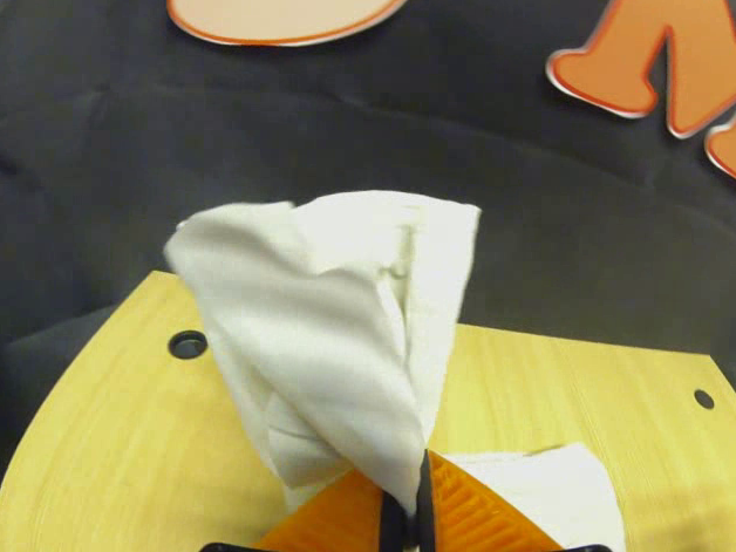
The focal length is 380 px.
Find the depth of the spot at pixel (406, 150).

Roughly 40.1 cm.

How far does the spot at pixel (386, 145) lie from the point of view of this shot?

Approximately 40.0 cm.

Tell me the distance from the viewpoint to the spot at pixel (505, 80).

I'd estimate 33.3 cm.

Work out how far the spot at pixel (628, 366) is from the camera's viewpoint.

Estimated at 50.6 cm.

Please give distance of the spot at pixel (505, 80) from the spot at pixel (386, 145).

They're about 15.9 cm apart.

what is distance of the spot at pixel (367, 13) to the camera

Roughly 29.7 cm from the viewpoint.

